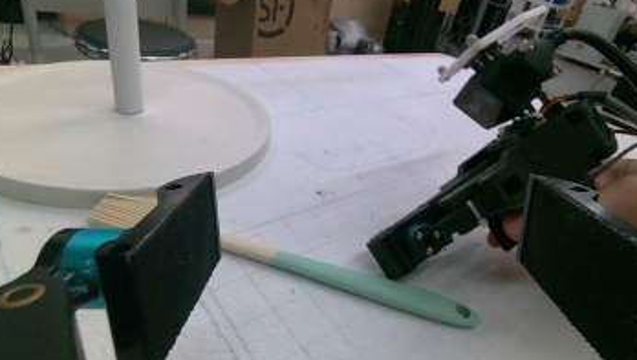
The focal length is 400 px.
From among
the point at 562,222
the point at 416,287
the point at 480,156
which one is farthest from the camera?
the point at 480,156

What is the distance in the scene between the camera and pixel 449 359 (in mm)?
179

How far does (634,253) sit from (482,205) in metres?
0.12

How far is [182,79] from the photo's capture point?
362mm

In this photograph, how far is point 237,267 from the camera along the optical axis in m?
0.20

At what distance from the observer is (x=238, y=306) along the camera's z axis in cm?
18.4

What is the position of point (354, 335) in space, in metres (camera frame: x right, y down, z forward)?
(0.016, 0.071, 0.181)

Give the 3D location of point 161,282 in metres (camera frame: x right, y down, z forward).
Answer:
(-0.028, 0.018, 0.071)

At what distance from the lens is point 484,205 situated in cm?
18.7

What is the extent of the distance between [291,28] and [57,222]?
6.058 ft

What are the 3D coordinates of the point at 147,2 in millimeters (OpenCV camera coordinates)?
(-724, -754, 1694)

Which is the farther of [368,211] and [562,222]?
[368,211]

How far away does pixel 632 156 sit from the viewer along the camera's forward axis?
17.82 inches

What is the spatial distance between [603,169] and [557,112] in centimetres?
3.6

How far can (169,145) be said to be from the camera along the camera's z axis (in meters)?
0.27

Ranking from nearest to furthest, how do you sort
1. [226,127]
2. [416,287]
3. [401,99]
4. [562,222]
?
[562,222]
[416,287]
[226,127]
[401,99]

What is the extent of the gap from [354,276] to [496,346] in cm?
7.6

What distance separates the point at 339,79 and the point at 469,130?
16.4 cm

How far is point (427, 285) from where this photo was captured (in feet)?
0.71

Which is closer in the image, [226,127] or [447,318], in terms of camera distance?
[447,318]

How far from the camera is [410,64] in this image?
0.59m

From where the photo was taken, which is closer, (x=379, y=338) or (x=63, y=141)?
(x=379, y=338)
